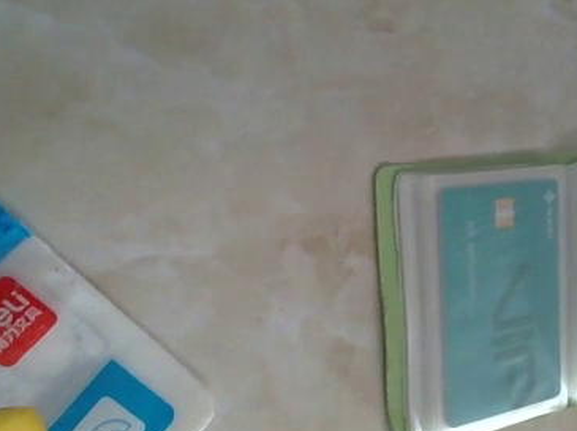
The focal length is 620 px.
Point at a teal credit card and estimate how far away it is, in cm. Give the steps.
Pixel: (498, 232)
Edge pixels: (498, 183), (504, 410)
Size in pixels = sqrt((504 - 498)^2 + (410 - 183)^2) = 227 px
Actual size ≈ 8.4 cm
Depth = focal length * actual size / size in pixels = 620 * 8.4 / 227 = 22.9 cm
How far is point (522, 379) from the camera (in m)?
0.233
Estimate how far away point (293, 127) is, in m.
0.194
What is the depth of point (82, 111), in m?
0.165
